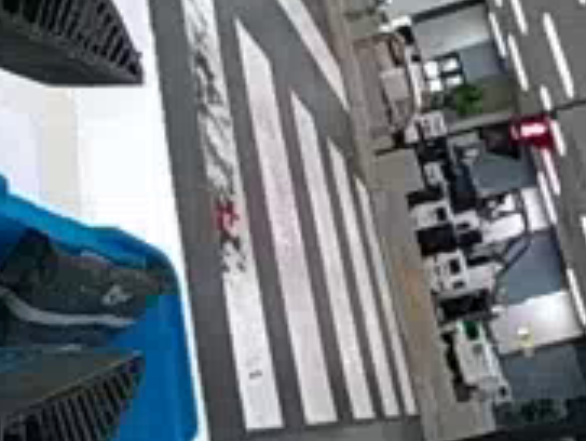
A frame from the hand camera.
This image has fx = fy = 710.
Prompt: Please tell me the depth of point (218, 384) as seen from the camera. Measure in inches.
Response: 98.8 inches

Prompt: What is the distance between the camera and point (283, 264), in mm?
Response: 3563 millimetres

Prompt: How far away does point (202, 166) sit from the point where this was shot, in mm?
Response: 2915 millimetres

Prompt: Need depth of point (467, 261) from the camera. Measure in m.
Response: 8.570 metres

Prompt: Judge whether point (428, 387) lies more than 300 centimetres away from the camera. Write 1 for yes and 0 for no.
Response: 1

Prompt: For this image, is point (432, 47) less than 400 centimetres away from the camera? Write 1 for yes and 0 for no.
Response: 0

